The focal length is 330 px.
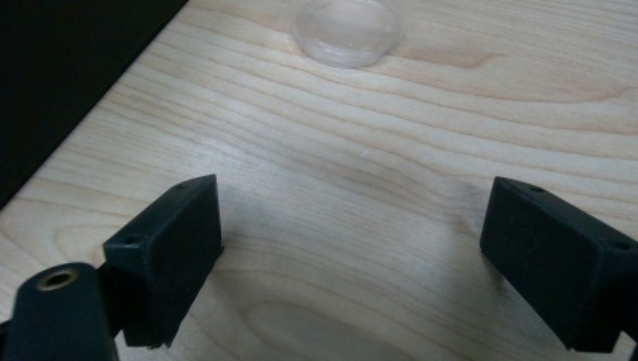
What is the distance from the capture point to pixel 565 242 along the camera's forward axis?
0.064m

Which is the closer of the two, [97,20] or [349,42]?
[97,20]

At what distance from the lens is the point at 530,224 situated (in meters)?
0.073

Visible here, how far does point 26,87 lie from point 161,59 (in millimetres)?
50

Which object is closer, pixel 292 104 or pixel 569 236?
pixel 569 236

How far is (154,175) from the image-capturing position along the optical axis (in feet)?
0.370

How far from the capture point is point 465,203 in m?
0.107

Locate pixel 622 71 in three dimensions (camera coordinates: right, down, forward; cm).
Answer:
(12.4, -4.4, 13.3)

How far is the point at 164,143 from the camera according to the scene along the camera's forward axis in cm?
11.8

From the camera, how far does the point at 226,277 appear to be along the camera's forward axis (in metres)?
0.097

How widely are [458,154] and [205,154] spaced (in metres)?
0.090

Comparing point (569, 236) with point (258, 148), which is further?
point (258, 148)

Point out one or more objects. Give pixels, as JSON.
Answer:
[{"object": "small clear dish", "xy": [346, 29]}]

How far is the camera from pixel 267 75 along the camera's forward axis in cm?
13.3

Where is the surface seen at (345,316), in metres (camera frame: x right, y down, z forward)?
(0.008, 0.038, 0.092)

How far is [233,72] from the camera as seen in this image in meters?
0.134

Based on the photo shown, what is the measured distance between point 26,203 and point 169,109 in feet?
0.184

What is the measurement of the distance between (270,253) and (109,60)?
0.098 m
